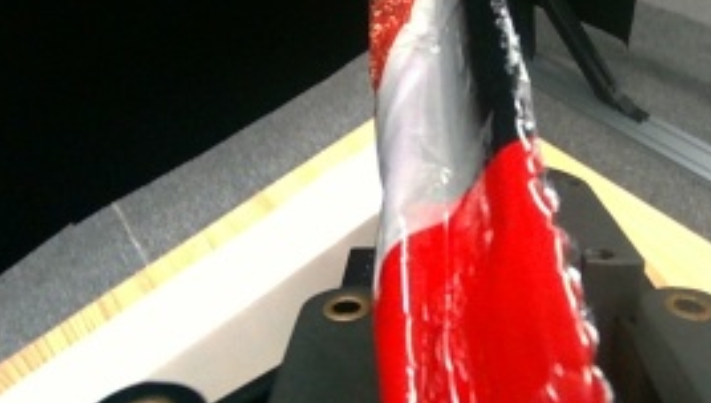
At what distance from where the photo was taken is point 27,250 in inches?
51.58

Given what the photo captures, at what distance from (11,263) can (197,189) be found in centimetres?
39.4

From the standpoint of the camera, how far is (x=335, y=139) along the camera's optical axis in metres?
1.362

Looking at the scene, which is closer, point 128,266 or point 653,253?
point 653,253

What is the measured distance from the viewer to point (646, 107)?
3.932ft

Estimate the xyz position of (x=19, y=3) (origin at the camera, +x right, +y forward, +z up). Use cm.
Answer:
(-54.7, 101.5, 32.7)

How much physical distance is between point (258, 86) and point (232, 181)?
0.234 m

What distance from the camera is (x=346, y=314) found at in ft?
0.260

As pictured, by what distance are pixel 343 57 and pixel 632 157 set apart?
0.752 m

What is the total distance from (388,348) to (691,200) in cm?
113.6

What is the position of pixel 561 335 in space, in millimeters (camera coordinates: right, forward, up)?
(22, 59, -14)

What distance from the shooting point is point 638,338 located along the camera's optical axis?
2.68 inches

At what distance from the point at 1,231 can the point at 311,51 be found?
2.464ft

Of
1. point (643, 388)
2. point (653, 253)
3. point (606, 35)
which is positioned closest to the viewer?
point (643, 388)

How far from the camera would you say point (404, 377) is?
0.065 metres

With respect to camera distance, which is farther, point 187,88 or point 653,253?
point 187,88

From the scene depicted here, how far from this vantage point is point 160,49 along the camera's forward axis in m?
1.203

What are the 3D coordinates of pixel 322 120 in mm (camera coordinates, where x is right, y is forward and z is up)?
(-75, 1420, 198)

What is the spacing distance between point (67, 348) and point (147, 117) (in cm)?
98.9

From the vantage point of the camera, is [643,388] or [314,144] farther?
[314,144]

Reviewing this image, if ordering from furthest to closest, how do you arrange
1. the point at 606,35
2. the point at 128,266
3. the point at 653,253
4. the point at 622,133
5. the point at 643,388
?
the point at 606,35 > the point at 128,266 > the point at 622,133 > the point at 653,253 > the point at 643,388

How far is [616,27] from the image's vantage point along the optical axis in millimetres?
1181

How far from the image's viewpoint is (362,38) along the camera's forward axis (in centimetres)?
148.3
